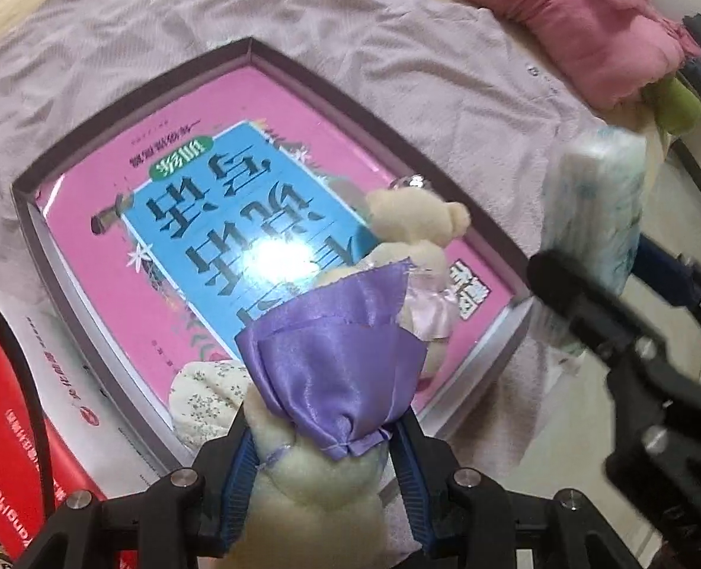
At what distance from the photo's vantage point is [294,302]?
0.089 m

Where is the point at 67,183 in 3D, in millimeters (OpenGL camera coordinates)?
(-200, 78, -196)

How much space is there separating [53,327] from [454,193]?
0.817 feet

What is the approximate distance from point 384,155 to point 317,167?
0.048 metres

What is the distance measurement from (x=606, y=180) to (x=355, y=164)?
0.188 metres

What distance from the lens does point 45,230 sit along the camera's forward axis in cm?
18.0

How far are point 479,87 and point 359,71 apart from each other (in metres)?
0.115

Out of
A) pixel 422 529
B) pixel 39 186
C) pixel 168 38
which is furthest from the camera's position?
pixel 168 38

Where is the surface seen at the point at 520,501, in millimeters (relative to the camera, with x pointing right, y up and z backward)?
(41, -50, -68)

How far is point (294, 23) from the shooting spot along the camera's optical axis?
0.290 metres

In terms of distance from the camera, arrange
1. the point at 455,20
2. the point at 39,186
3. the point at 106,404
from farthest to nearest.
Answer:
the point at 455,20
the point at 39,186
the point at 106,404

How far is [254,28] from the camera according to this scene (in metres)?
0.287

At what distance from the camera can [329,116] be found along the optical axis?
25.7 cm

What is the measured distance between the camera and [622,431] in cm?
6.6

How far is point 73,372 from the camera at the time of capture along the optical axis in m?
0.132

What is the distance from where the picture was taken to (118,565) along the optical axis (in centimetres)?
5.3

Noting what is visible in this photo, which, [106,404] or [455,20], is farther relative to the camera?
[455,20]

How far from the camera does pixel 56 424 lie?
3.68 inches

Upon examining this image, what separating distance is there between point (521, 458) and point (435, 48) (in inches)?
14.49

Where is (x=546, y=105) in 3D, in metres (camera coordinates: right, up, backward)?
(0.207, 0.191, -0.309)

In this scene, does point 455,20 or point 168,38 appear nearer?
point 168,38

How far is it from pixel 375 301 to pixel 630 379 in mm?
75

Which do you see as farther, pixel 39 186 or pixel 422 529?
pixel 39 186
